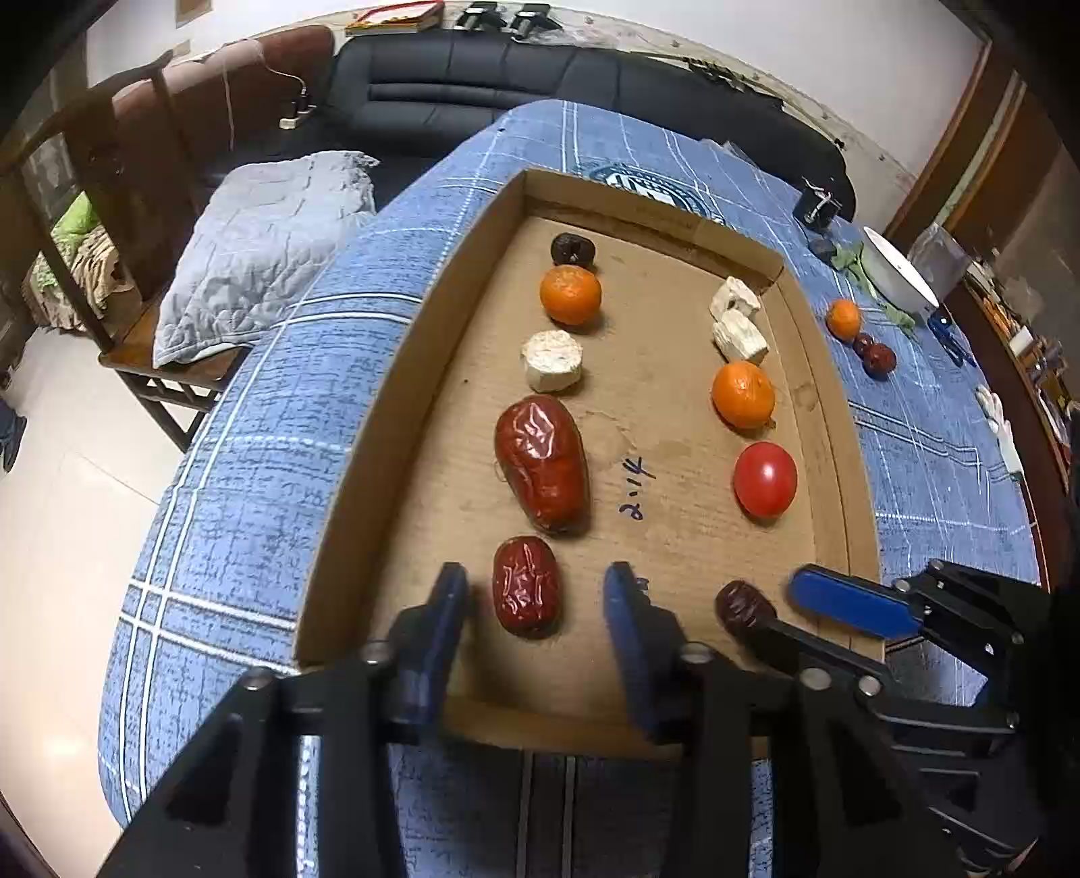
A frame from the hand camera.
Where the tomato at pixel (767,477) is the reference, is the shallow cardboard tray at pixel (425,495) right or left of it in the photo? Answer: left
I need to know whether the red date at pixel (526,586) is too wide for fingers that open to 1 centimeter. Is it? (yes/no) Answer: Yes.
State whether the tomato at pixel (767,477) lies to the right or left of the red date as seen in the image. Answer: right
